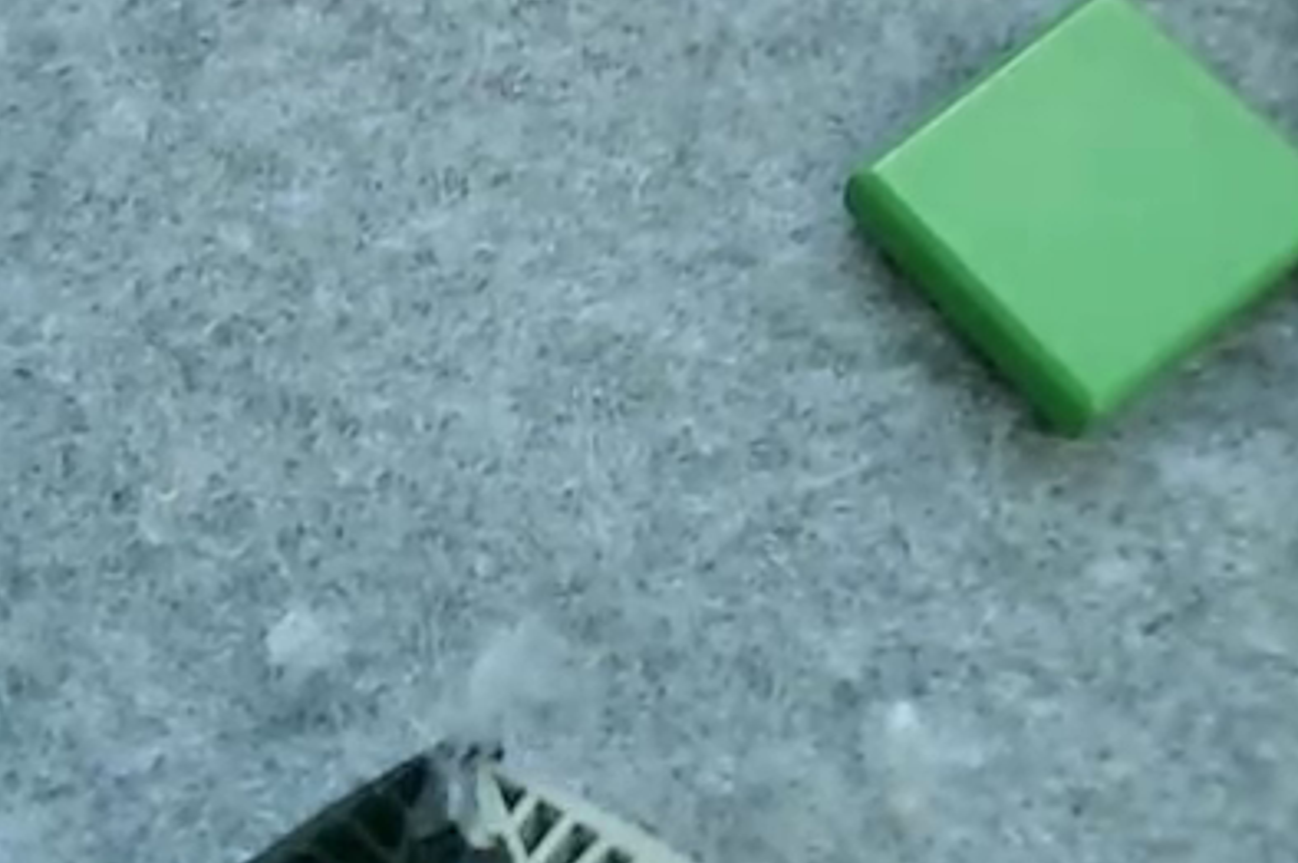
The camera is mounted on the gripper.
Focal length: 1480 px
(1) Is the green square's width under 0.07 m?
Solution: Yes.
